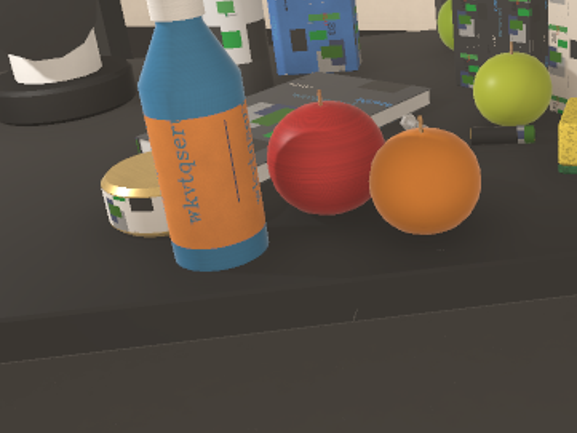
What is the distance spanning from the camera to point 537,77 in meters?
0.622

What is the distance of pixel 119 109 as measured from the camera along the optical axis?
2.796 ft

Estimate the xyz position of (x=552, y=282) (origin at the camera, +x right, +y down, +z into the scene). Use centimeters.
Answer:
(15.4, 3.9, 46.0)

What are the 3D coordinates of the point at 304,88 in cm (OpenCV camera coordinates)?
(1.6, -12.4, 78.3)

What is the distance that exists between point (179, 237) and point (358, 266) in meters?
0.108

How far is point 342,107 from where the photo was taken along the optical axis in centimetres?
52.3

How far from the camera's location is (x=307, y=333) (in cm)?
165.7

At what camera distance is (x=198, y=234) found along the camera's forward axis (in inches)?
19.25

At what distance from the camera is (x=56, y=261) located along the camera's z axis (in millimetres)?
543

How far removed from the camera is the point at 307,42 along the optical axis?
87.7 cm

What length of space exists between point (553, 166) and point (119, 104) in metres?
0.467

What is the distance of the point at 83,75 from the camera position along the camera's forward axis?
33.51 inches

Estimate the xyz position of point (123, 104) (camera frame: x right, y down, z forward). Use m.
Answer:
(-0.167, -0.116, 0.865)

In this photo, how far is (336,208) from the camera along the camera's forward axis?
1.716 ft
